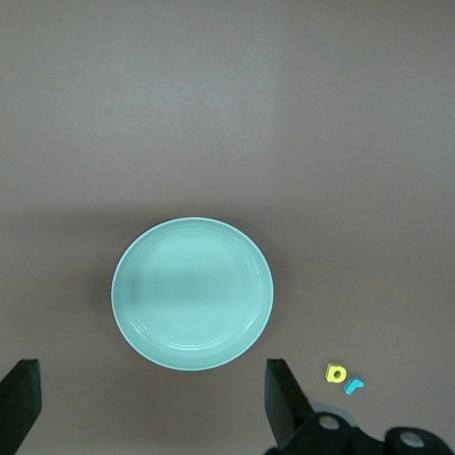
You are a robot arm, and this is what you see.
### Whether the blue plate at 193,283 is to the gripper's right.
yep

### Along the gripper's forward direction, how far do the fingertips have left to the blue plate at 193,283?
31.8 cm

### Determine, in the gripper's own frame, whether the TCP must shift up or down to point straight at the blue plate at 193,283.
down

